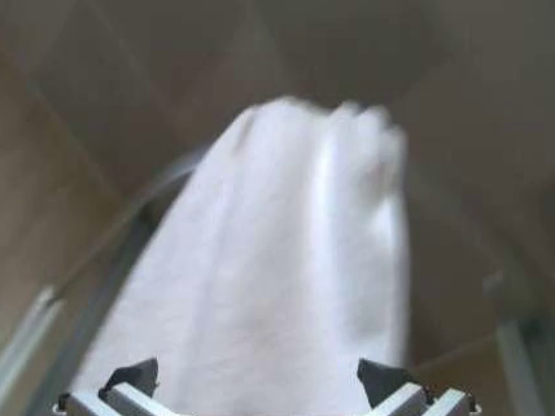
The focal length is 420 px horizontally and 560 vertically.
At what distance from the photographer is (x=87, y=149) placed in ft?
3.800

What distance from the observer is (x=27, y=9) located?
40.10 inches

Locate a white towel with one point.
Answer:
(285, 266)

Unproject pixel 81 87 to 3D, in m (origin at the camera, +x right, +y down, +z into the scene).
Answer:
(-0.519, -0.239, 1.082)

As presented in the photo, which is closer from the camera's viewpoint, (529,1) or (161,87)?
(529,1)

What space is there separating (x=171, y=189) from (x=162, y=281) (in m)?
0.366

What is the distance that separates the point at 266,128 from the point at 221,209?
0.535 ft

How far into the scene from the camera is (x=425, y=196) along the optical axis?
25.30 inches

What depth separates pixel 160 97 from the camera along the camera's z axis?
105.2 centimetres

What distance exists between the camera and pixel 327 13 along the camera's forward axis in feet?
2.912

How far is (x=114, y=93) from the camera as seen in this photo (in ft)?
3.518

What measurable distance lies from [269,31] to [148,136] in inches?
15.56

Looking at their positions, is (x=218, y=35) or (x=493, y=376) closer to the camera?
(x=218, y=35)

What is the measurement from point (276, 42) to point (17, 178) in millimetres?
669

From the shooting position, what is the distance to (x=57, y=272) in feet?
3.204

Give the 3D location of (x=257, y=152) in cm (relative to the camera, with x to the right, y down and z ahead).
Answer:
(-2.6, -5.1, 52.3)

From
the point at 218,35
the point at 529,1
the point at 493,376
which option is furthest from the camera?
the point at 493,376

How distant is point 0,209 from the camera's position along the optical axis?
0.921 metres
